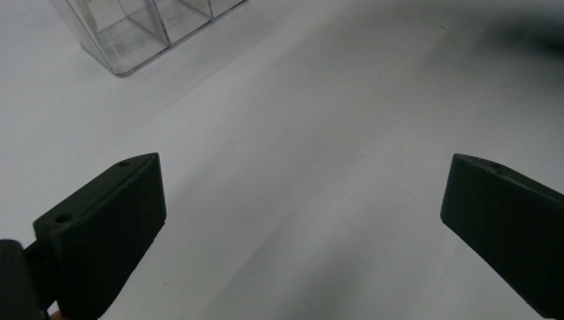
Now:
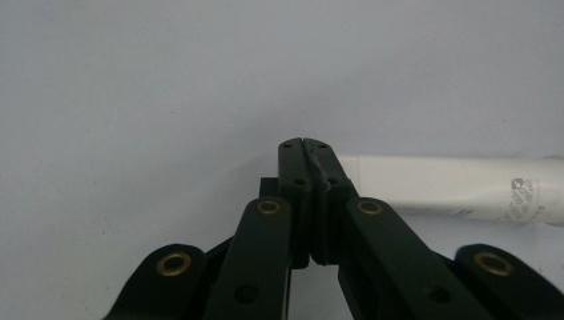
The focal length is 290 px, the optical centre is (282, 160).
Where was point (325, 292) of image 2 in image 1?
out of view
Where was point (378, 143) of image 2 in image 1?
out of view
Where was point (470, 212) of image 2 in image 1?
out of view
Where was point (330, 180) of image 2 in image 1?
on the gripper
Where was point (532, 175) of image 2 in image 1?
out of view
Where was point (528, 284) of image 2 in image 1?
on the gripper
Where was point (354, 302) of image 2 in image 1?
on the gripper
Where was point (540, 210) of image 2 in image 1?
out of view
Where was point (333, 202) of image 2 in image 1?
on the gripper
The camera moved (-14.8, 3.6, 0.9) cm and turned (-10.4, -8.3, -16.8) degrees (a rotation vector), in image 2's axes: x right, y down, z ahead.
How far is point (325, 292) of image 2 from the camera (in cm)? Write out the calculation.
Match in image 1: out of view, so can't triangulate
Estimated depth: about 10.9 cm
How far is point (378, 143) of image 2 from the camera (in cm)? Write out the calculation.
Match in image 1: out of view, so can't triangulate
Estimated depth: about 13.1 cm
